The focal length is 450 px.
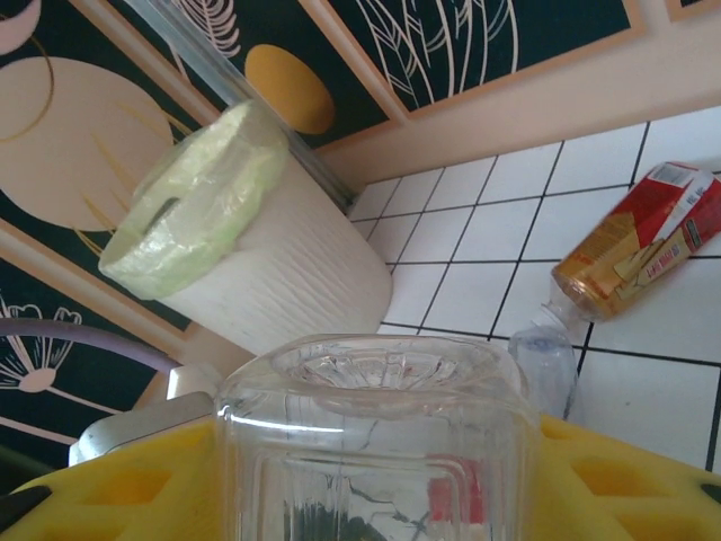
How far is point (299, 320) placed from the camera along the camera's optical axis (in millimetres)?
534

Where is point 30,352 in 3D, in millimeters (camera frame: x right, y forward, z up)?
(-455, 609, -106)

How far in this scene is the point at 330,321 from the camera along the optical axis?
0.555 meters

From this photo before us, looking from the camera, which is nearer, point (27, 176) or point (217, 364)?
point (27, 176)

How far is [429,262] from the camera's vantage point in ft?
2.028

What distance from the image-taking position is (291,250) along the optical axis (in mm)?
497

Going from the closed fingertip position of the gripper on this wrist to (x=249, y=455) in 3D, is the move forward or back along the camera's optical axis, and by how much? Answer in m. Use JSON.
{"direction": "back", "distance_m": 0.019}

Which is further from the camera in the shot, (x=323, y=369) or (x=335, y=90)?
(x=335, y=90)

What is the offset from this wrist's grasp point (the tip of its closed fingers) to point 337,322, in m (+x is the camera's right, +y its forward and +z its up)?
(-0.031, 0.468, -0.025)

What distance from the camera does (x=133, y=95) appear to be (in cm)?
69.9

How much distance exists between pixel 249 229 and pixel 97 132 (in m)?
0.392

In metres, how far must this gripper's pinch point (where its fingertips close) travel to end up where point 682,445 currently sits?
0.326

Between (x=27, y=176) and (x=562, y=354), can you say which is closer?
(x=562, y=354)

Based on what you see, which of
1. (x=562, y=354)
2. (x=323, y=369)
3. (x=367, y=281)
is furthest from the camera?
(x=367, y=281)

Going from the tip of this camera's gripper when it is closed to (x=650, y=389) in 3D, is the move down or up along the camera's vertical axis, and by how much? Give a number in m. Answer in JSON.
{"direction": "down", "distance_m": 0.055}

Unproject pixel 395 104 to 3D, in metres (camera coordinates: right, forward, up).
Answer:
(0.055, 0.680, 0.262)

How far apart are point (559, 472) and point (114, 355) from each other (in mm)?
739

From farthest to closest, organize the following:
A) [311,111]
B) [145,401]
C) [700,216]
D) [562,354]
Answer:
1. [311,111]
2. [145,401]
3. [562,354]
4. [700,216]

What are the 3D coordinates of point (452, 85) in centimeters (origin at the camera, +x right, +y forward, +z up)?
(12.6, 60.4, 25.9)

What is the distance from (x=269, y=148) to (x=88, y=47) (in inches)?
16.39

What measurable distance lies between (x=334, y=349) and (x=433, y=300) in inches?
17.85

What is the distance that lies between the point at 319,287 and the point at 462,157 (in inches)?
13.46

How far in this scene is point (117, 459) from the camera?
2.81 inches

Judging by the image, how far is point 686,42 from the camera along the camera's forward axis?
0.437m

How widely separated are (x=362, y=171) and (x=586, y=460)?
824 millimetres

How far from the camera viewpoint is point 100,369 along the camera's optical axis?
2.177 feet

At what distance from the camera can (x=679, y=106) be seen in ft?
1.599
